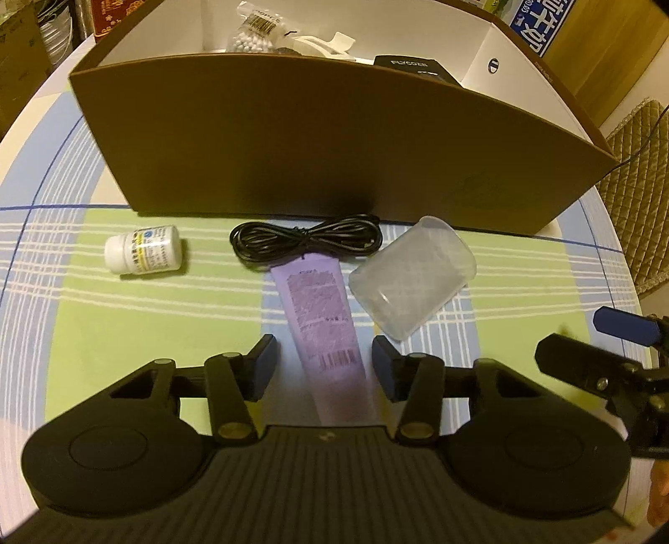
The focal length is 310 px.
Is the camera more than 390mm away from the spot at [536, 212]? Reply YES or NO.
NO

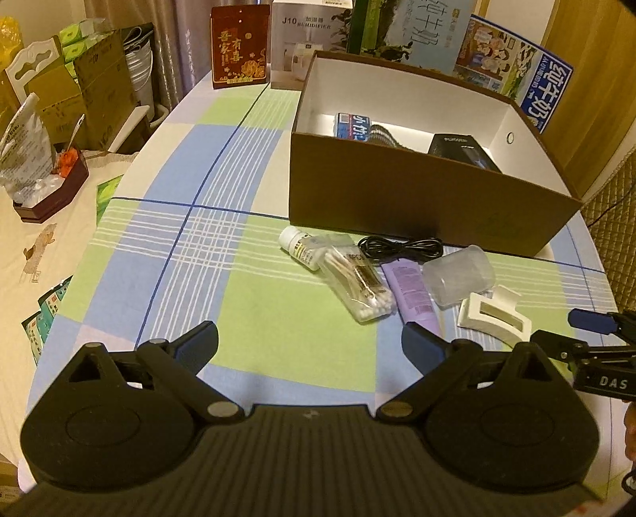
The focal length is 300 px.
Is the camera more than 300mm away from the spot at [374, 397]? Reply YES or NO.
NO

